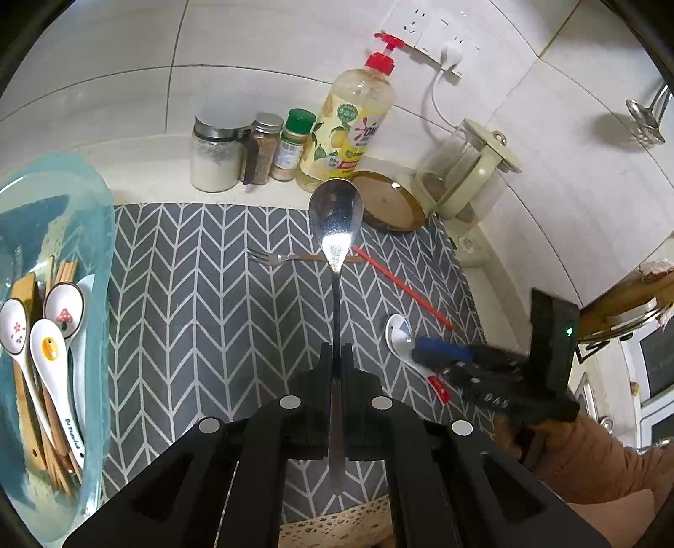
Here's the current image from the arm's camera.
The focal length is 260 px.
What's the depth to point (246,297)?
25.6 centimetres

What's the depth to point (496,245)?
45.9 centimetres

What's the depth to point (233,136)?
25.3 centimetres

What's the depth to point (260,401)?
20.8 centimetres

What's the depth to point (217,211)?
29.0 centimetres

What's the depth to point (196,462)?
4.7 centimetres

